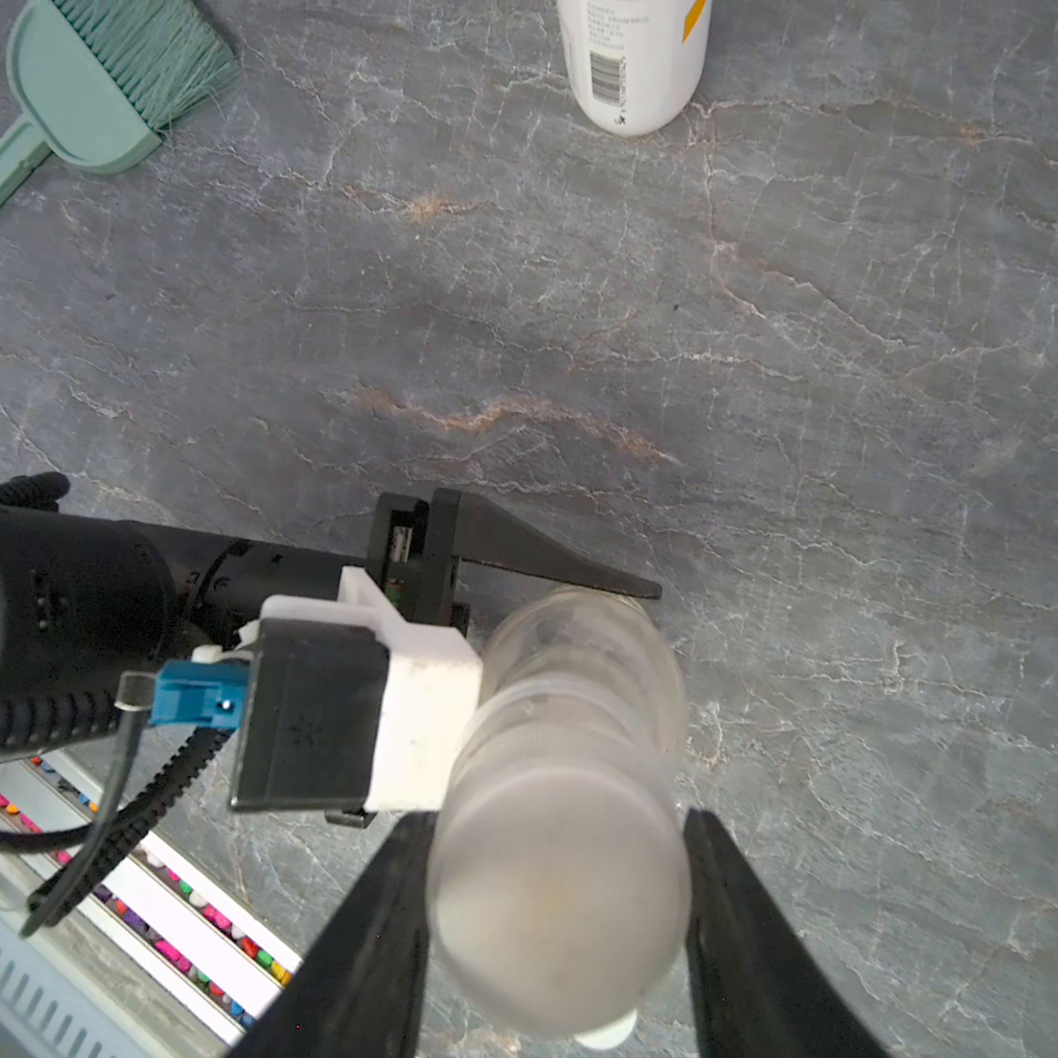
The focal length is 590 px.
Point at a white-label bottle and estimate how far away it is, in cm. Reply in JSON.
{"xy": [632, 41], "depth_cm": 24.1}
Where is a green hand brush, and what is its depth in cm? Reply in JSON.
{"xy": [109, 63], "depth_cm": 34.0}
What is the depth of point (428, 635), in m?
0.14
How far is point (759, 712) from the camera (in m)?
0.28
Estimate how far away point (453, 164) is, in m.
0.32
